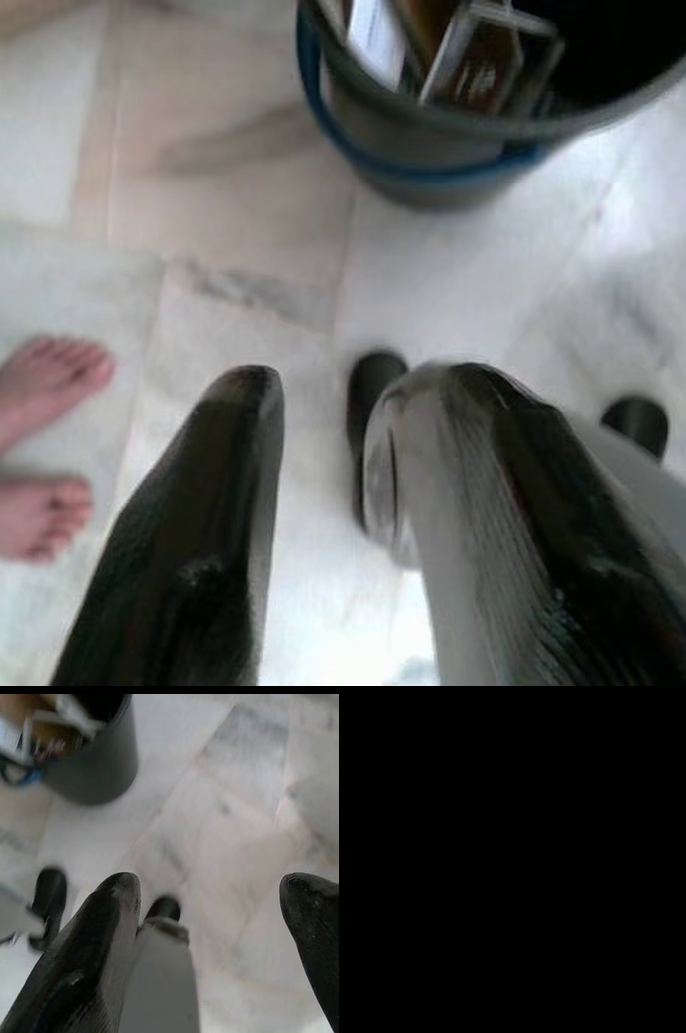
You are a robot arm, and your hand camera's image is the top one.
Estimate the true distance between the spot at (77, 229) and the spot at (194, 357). about 202 mm
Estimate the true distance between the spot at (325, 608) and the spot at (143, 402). about 299 mm
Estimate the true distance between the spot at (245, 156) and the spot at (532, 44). about 314 mm
